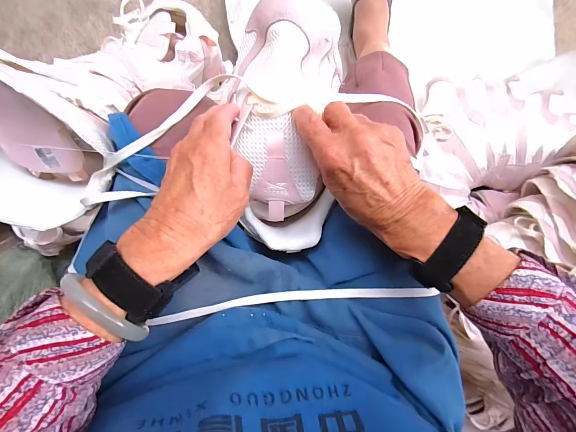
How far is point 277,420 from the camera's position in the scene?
0.223 metres

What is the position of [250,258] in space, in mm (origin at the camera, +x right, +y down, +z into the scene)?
(-36, 41, 317)

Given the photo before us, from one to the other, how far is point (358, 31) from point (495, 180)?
39.6 cm

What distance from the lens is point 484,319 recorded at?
8.85 inches

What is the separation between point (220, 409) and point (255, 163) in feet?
0.649

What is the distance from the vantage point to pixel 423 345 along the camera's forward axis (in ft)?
0.996

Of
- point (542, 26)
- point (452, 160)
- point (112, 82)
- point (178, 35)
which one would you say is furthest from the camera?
point (542, 26)

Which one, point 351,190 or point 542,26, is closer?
point 351,190

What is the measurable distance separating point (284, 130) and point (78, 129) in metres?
0.176

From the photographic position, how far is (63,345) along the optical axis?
0.615 ft

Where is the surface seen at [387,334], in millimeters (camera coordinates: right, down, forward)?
(94, 112, 307)

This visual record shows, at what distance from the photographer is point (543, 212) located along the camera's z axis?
49.6cm

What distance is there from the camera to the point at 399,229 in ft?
0.804

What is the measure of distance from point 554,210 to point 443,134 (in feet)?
0.704

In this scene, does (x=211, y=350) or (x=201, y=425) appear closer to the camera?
(x=201, y=425)

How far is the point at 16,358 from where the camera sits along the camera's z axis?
18.3 centimetres

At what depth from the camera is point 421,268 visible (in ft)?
0.784

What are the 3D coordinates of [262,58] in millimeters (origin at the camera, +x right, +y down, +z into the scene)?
(-23, -148, 292)

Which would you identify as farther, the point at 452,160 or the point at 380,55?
the point at 452,160

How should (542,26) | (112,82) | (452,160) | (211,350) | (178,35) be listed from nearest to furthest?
(211,350)
(112,82)
(178,35)
(452,160)
(542,26)

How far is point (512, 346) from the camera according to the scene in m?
0.221

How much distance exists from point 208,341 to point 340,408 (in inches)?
5.01

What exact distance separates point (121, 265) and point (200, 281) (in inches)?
4.67
